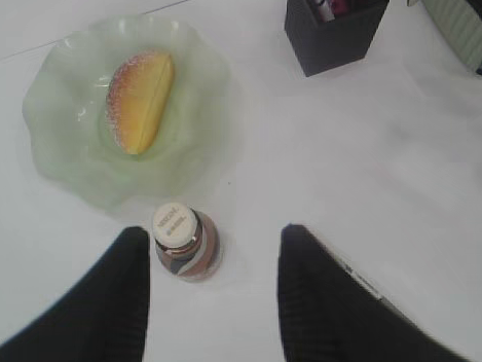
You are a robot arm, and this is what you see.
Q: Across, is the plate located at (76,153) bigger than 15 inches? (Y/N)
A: N
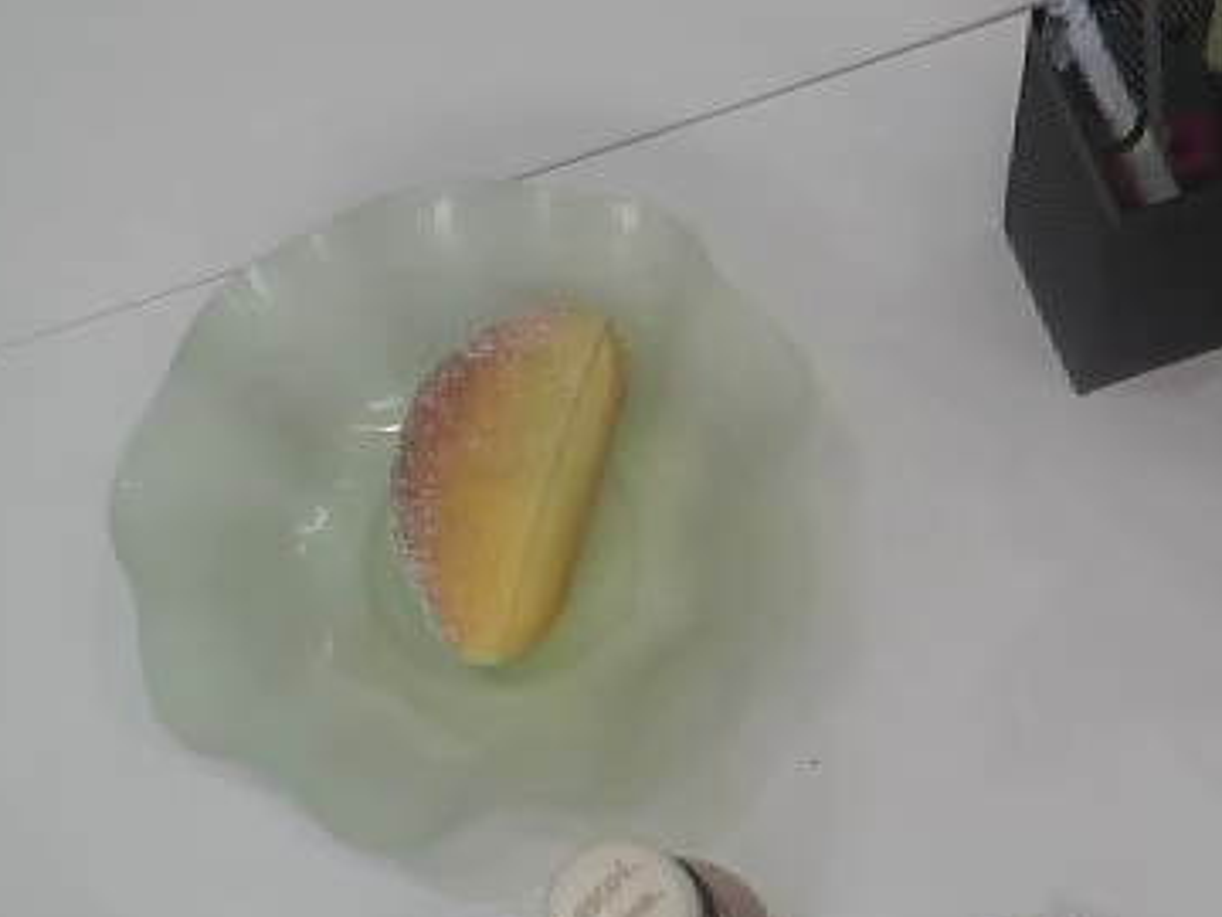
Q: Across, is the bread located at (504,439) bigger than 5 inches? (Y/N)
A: N
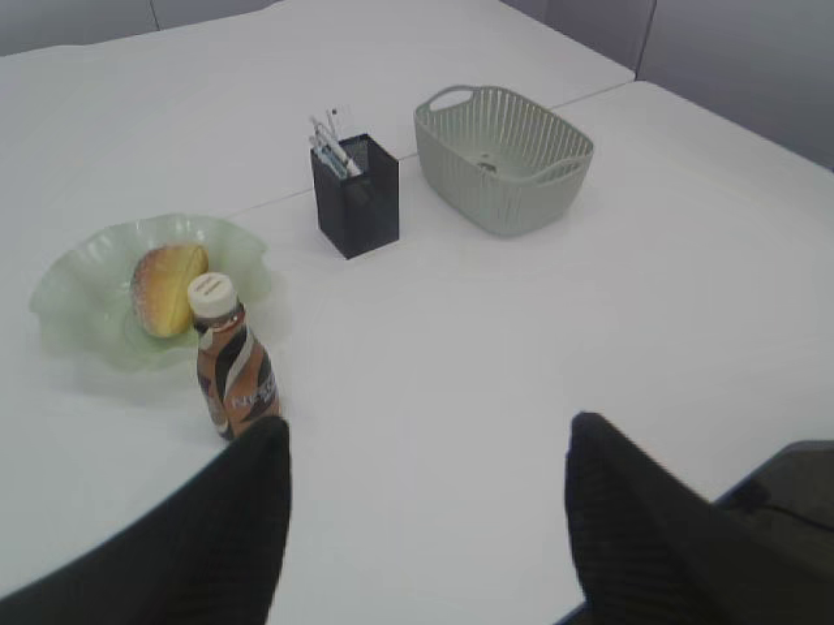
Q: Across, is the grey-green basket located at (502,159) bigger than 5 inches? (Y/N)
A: Y
